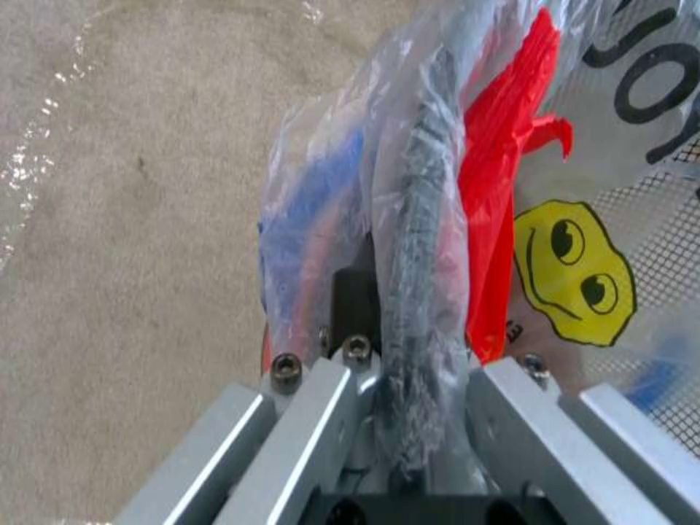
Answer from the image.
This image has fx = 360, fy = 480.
(1) Estimate depth: the spot at pixel (88, 122). Answer in a sentence.
Solution: Measured from the camera, the spot at pixel (88, 122) is 46.9 cm away.
(2) What's the range from the camera to the spot at pixel (134, 143)? Answer in a sentence.
Solution: Measured from the camera, the spot at pixel (134, 143) is 48.3 cm away.
(3) Compute the depth of the spot at pixel (111, 84) in camera coordinates. Answer in a sentence.
Solution: From the lens, the spot at pixel (111, 84) is about 49.5 cm away.
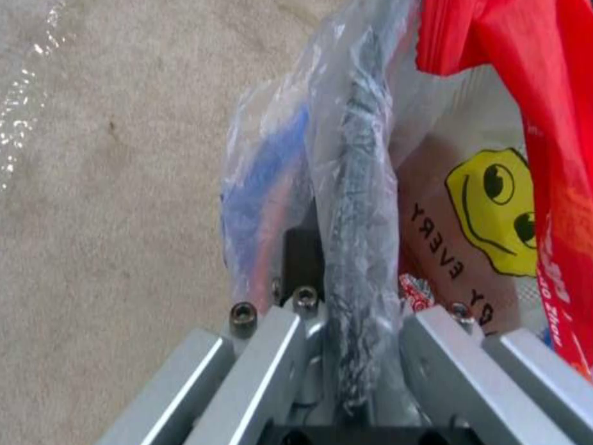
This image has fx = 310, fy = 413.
(4) Estimate depth: the spot at pixel (118, 284). Answer in a sentence.
Solution: Measured from the camera, the spot at pixel (118, 284) is 40.5 cm away.
(5) What's the range from the camera to the spot at pixel (45, 428)? Answer in a sentence.
Solution: Measured from the camera, the spot at pixel (45, 428) is 34.1 cm away.
(6) Compute the depth of the spot at pixel (24, 227) in camera coordinates. Answer in a sentence.
Solution: From the lens, the spot at pixel (24, 227) is about 38.7 cm away.
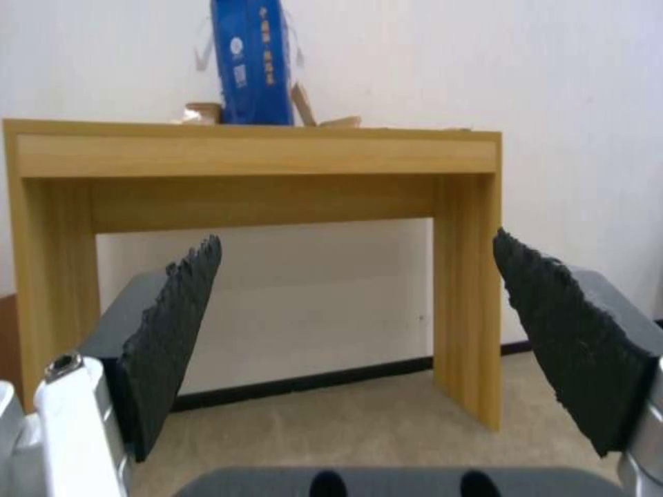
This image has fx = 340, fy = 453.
(7) Estimate depth: the spot at pixel (642, 43). Answer in a sentence.
Solution: Measured from the camera, the spot at pixel (642, 43) is 180.8 cm away.
(8) What's the range from the camera to the spot at pixel (505, 440)? Answer in a sentence.
Solution: Measured from the camera, the spot at pixel (505, 440) is 110.3 cm away.
(9) Compute the depth of the spot at pixel (344, 307) in camera coordinates. Answer in a sentence.
Solution: From the lens, the spot at pixel (344, 307) is about 150.5 cm away.
